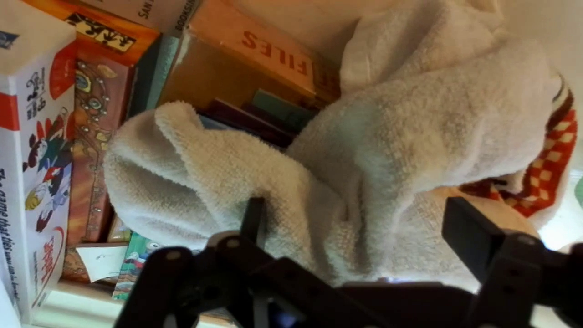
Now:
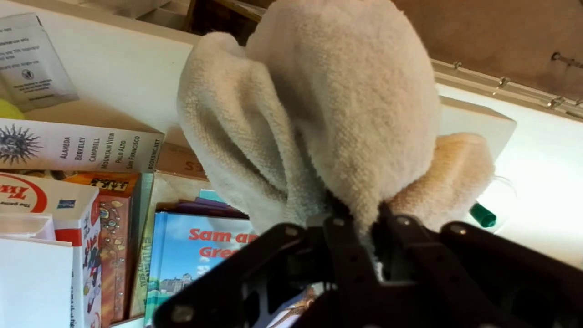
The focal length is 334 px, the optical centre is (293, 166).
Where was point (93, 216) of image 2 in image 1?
[57, 81]
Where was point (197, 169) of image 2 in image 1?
[262, 50]
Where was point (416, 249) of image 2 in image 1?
on the gripper
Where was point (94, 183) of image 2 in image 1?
[73, 21]
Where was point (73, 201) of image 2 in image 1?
[11, 36]
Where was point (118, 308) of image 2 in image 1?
[92, 226]
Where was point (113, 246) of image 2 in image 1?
[93, 142]
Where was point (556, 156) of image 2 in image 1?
out of view
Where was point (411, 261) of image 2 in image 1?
on the gripper
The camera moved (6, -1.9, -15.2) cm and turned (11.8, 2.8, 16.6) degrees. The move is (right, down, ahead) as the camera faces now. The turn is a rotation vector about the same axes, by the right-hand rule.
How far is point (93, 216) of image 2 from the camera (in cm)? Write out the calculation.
Match in image 1: (57, 81)
Lens distortion: small
Without the rotation = (57, 81) rotated by (-11.8, -2.8, -16.6) degrees = (29, 223)
Disparity in x = 29 - 93 = -64 px
Pixels from centre = 29 - 293 = -264 px
Depth = (focal length · move right - pixels from centre · move ahead) / disparity = (334 · 6 - (-264) · (-15.2)) / (-64) = (2004 - 4012.8) / (-64) = -2008.8 / (-64) = 31.4 cm
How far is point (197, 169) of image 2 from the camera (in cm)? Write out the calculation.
Match in image 1: (262, 50)
Lens distortion: small
Without the rotation = (262, 50) rotated by (-11.8, -2.8, -16.6) degrees = (226, 137)
Disparity in y = 137 - 169 = -32 px
Pixels from centre = 137 - 166 = -29 px
Depth = (focal length · move down - pixels from centre · move ahead) / disparity = (334 · (-1.9) - (-29) · (-15.2)) / (-32) = (-634.6 - 440.8) / (-32) = -1075.4 / (-32) = 33.6 cm
